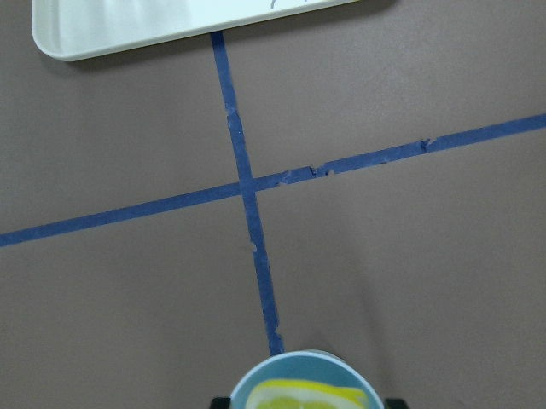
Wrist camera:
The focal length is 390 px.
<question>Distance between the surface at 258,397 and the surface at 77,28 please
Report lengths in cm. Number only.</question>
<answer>31.8</answer>
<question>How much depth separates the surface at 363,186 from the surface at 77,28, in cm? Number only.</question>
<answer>5.2</answer>
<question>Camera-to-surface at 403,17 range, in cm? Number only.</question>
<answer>29.7</answer>
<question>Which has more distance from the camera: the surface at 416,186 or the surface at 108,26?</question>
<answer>surface at 108,26</answer>
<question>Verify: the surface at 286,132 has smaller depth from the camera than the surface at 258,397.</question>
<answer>No</answer>
